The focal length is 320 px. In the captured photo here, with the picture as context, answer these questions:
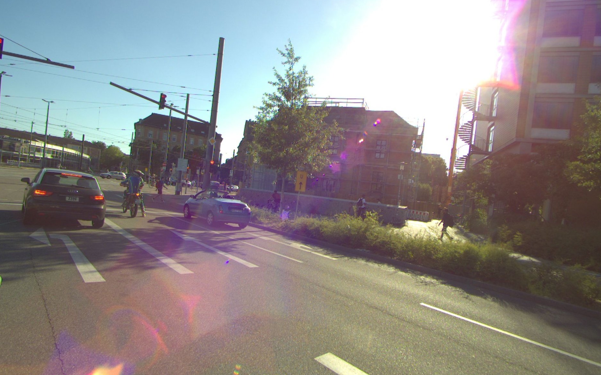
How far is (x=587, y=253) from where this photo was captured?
1165cm

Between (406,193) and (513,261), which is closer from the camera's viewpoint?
(513,261)

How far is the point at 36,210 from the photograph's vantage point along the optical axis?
749cm

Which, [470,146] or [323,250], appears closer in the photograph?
[323,250]

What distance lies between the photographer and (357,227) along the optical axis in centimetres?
1103

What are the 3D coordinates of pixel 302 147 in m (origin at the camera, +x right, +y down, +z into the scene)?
(0.10, -1.75, 14.70)

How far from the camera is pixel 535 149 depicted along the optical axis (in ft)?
88.5

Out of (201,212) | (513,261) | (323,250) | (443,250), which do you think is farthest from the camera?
(201,212)

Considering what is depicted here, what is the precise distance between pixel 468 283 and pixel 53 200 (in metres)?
10.3

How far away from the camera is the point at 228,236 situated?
1056 centimetres

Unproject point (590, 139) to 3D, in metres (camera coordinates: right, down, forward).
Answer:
(6.02, -0.96, 6.65)

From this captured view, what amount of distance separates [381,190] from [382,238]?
3213 cm

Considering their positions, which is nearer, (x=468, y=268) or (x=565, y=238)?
(x=468, y=268)

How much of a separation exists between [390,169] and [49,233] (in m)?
38.0

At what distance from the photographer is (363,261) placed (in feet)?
29.5

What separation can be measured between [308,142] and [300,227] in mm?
3342

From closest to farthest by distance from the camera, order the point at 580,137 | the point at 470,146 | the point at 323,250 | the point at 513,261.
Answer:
the point at 580,137, the point at 513,261, the point at 323,250, the point at 470,146

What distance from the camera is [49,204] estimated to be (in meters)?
7.58

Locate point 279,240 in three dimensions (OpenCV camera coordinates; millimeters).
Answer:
(-730, 1805, 11118)

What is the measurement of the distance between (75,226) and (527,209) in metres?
29.0

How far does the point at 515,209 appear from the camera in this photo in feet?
81.4

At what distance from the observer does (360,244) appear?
35.3 feet

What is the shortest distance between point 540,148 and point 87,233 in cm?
2770
